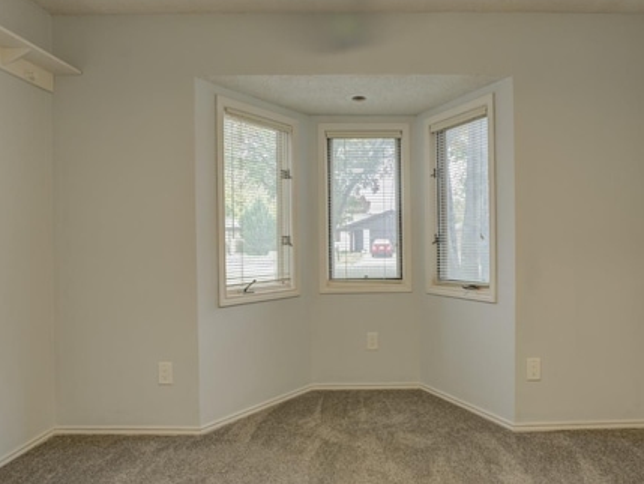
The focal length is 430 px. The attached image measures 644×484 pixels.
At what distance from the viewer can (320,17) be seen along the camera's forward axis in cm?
257

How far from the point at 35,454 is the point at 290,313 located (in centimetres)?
161

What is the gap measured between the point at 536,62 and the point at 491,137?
0.49 meters

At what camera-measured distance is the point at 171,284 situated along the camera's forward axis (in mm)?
2624

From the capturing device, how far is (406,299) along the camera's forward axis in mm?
3243

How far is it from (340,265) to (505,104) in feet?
5.31

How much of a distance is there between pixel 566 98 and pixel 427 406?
7.02ft

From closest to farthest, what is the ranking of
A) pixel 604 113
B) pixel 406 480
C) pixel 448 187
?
pixel 406 480 < pixel 604 113 < pixel 448 187

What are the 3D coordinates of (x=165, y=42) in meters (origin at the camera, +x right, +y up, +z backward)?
(-0.91, 1.18, -2.64)

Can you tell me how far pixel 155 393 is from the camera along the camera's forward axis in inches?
104

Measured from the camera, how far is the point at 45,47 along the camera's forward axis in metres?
2.66

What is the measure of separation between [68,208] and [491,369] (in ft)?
9.03

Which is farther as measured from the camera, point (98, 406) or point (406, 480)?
point (98, 406)

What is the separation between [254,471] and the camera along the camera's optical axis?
2.16 meters

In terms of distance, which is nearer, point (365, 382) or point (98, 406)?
point (98, 406)

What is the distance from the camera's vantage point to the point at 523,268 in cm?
247

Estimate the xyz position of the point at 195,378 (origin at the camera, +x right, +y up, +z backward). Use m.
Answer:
(-0.73, -0.80, -2.62)

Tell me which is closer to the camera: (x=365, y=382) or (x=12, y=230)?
(x=12, y=230)

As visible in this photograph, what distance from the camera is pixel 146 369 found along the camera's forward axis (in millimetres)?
2653

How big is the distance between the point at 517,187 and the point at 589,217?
1.54 feet

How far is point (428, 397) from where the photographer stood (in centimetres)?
301

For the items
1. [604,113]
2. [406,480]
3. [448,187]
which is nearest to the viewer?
[406,480]

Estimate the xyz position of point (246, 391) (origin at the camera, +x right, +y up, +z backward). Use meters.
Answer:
(-0.48, -0.98, -2.87)
